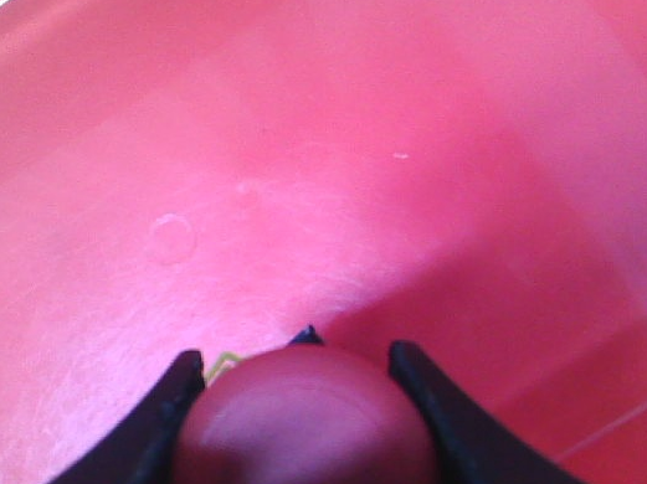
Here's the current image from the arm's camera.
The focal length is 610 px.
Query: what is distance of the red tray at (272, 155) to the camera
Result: About 18.2 centimeters.
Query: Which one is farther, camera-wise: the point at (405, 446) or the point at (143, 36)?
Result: The point at (143, 36) is further away.
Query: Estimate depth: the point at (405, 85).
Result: Its depth is about 17.9 centimeters.
